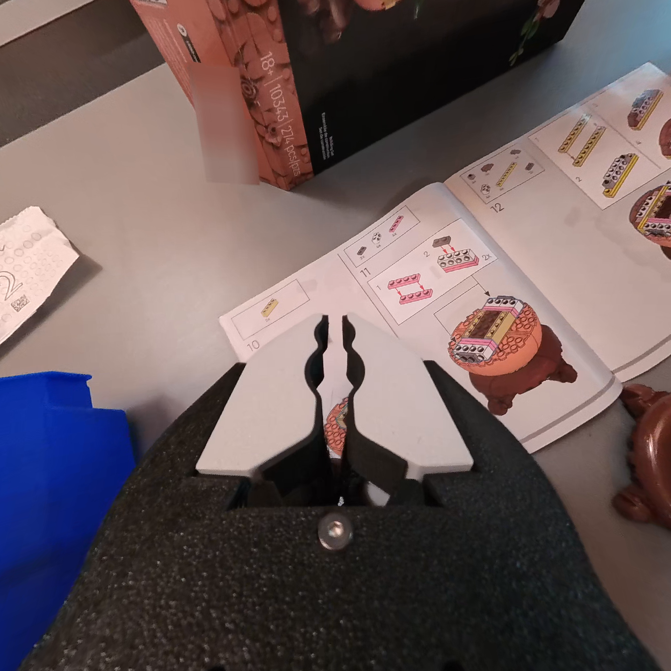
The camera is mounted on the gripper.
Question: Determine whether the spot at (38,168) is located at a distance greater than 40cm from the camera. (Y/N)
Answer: N

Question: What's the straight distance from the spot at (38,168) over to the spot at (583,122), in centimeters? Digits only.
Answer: 45.1

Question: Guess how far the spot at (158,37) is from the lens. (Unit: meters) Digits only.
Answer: 0.144

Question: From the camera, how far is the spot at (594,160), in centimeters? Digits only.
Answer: 20.7

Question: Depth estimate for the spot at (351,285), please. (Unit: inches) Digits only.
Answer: 7.8

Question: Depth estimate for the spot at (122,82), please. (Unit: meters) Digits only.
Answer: 0.264

